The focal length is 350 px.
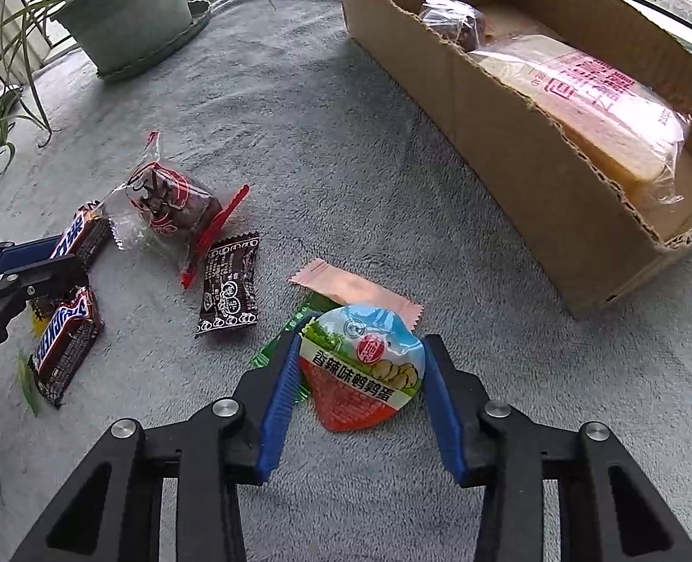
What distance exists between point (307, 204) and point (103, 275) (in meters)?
0.129

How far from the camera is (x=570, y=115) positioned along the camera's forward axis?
10.6 centimetres

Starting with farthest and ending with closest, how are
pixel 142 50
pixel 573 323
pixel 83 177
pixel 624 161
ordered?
pixel 142 50 > pixel 83 177 > pixel 573 323 > pixel 624 161

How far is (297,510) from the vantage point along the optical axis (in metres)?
0.110

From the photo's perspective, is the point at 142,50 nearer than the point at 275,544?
No

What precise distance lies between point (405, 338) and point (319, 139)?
11.9cm

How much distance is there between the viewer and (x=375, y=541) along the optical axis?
4.00 inches

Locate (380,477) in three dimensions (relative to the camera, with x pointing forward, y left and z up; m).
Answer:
(0.111, -0.012, -0.071)

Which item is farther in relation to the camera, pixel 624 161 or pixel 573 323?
pixel 573 323

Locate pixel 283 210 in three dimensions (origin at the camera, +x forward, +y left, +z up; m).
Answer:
(0.162, 0.030, 0.033)

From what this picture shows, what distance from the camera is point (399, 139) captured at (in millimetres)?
168

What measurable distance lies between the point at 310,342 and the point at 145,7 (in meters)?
0.339

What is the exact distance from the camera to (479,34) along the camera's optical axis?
0.522ft

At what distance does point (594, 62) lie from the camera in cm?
12.1

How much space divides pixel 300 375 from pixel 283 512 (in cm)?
5.6

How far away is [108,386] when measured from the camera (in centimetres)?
14.1

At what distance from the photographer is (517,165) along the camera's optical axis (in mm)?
111
